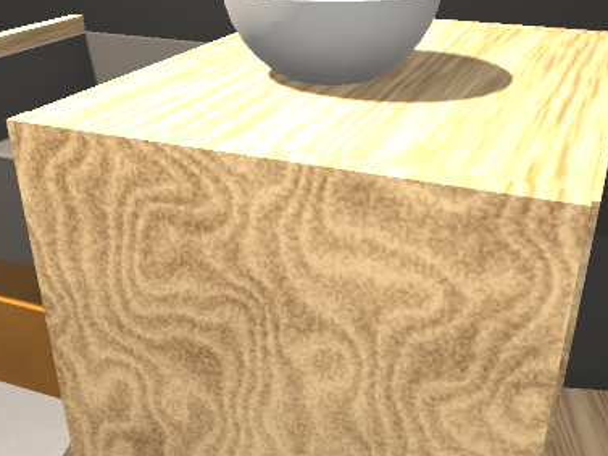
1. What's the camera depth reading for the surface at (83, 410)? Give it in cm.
51.7 cm
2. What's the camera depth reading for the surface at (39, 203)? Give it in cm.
45.3 cm
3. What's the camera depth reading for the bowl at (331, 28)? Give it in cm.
45.4 cm
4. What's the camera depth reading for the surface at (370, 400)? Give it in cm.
41.2 cm
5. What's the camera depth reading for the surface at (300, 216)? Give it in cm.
38.3 cm
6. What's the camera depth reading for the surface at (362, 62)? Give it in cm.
47.8 cm
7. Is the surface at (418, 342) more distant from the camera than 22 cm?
Yes
